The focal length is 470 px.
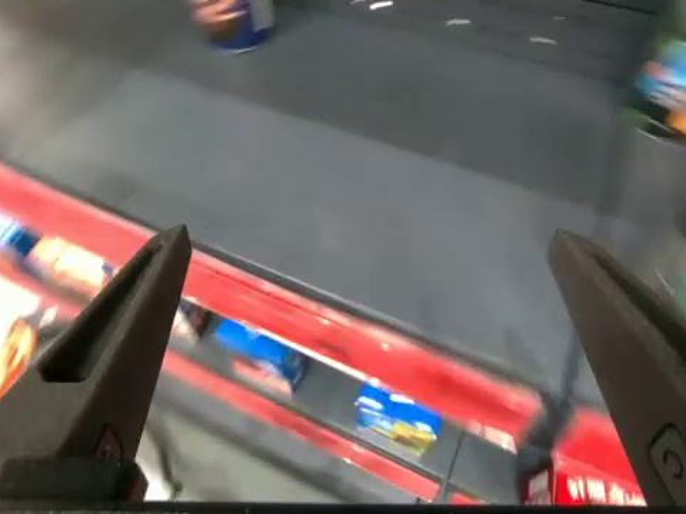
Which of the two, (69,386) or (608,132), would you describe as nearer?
(69,386)

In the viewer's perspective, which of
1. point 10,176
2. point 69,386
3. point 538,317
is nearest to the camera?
point 69,386

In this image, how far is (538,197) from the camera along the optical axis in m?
0.34

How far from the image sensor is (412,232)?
32.3 cm

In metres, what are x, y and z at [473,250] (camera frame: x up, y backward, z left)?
(0.004, -0.314, -0.087)

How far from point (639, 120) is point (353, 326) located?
0.893ft

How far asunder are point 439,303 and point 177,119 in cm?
25.7

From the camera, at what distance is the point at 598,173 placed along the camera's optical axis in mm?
344

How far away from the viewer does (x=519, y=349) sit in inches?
11.00

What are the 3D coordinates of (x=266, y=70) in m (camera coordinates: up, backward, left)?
(0.164, -0.411, 0.067)

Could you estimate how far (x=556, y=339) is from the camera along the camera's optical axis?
28.2cm

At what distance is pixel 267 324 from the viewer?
323 millimetres

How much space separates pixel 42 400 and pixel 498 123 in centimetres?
36.7

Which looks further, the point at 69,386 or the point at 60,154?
the point at 60,154

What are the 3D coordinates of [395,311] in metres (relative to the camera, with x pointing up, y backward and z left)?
(-0.034, -0.293, -0.032)

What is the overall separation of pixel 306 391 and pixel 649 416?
59.8 cm

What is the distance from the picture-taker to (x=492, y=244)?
0.32 m

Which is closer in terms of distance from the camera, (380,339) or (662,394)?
(662,394)

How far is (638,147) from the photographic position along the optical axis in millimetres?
356

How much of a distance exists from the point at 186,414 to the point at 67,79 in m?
0.77

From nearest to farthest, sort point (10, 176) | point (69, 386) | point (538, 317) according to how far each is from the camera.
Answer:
point (69, 386) < point (538, 317) < point (10, 176)

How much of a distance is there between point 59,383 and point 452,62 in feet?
1.34

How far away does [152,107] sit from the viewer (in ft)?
1.28
